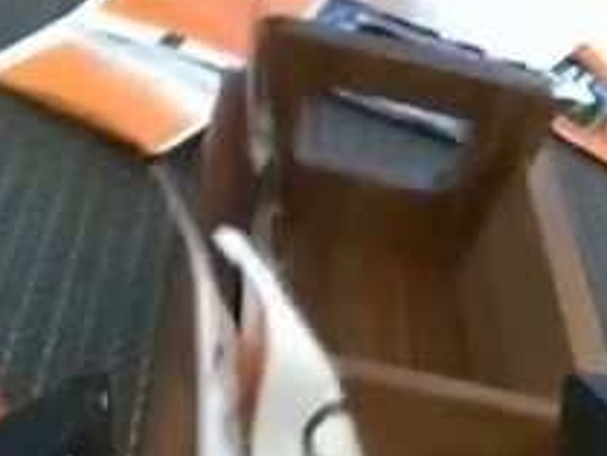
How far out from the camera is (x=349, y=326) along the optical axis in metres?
0.227

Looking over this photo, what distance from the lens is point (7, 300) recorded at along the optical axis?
0.685 ft

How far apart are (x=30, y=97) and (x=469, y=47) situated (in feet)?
0.567

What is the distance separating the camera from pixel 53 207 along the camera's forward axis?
0.237m

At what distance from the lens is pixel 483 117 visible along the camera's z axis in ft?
0.714

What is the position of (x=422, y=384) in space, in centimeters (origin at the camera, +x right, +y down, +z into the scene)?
(2.0, 2.7, 16.0)

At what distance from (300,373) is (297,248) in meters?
0.126

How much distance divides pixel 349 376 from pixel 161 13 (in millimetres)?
186

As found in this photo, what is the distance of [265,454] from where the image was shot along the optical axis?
0.105 m

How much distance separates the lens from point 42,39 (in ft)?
0.925

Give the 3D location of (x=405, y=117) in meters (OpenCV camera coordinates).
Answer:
(0.033, -0.036, 0.315)

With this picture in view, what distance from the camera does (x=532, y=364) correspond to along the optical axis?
189 millimetres

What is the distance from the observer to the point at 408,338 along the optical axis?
0.230 metres

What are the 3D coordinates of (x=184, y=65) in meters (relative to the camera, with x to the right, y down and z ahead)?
(-0.037, -0.049, 0.287)

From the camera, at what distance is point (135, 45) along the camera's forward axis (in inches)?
11.38
